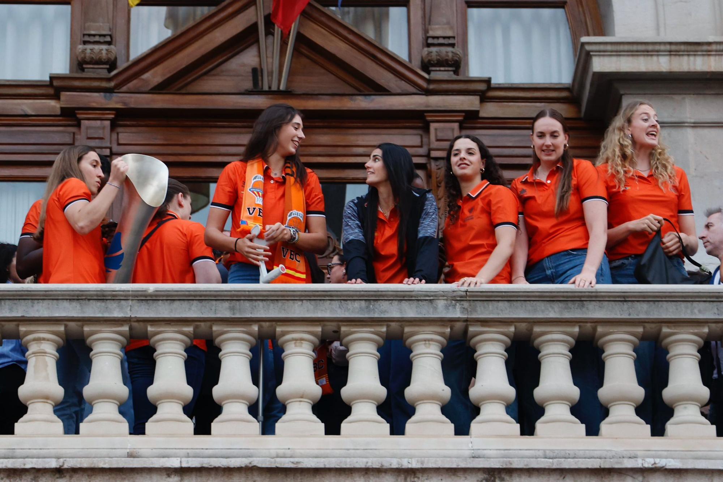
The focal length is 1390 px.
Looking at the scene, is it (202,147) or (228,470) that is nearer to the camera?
(228,470)

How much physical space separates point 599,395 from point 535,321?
489 millimetres

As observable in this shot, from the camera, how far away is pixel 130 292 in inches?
278

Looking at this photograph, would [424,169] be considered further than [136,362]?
Yes

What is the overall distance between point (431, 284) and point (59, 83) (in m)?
4.65

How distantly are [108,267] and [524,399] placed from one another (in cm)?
238

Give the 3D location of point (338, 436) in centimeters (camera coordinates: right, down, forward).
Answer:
(-11, 95, 680)

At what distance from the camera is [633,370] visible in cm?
708

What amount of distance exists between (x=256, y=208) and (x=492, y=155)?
169 centimetres

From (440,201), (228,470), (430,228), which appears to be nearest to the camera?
(228,470)

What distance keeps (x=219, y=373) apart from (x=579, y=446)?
204 centimetres

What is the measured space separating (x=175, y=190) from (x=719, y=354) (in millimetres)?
3269

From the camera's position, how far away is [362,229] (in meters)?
8.02

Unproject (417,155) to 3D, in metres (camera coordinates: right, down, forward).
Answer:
(0.44, -0.67, 10.96)

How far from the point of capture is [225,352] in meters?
7.05

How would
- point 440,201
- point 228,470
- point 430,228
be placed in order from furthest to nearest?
point 440,201
point 430,228
point 228,470

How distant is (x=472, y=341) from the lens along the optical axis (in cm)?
720

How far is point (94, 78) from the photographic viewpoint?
10867mm

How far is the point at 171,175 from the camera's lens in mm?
10750

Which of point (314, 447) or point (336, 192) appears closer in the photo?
point (314, 447)

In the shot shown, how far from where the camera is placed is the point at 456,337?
7234 millimetres

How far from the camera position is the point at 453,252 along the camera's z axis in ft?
26.1

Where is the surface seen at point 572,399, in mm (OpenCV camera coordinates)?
(1059, 795, 6992)
